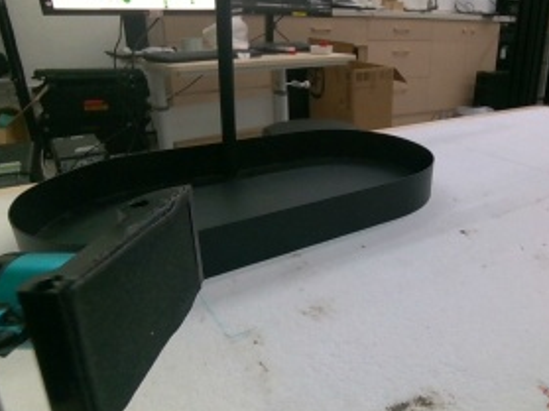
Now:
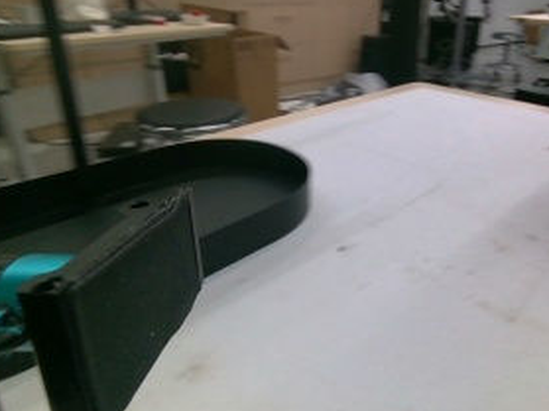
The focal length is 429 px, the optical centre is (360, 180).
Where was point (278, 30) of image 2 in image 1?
[395, 64]
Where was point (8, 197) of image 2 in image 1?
[171, 159]
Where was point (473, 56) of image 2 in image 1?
out of view
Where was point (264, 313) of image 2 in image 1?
[385, 275]
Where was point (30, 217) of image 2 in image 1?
[184, 179]
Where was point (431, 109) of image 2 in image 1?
out of view
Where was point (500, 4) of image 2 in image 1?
out of view
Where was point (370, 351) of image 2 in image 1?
[496, 321]
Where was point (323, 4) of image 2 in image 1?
[441, 40]
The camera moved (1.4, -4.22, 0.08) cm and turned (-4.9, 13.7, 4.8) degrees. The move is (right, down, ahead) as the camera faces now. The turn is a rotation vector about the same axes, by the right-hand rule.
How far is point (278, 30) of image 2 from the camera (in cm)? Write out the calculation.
Match in image 1: (395, 64)
Lens distortion: small
Without the rotation = (395, 64) rotated by (4.9, -13.7, -4.8) degrees = (279, 24)
Shift in y = 24 - 30 = -6 px, too small to triangulate
Estimated depth: about 287.0 cm
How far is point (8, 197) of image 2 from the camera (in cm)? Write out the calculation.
Match in image 1: (171, 159)
Lens distortion: small
Without the rotation = (171, 159) rotated by (4.9, -13.7, -4.8) degrees = (26, 139)
Shift in y = 139 - 197 = -58 px
Pixels from centre = 139 - 180 = -41 px
Depth = (focal length * move down - pixels from centre * move ahead) / shift = (429 * (-4.22) - (-41) * 0.08) / (-58) = (-1810.38 - (-3.28)) / (-58) = -1807.1 / (-58) = 31.2 cm
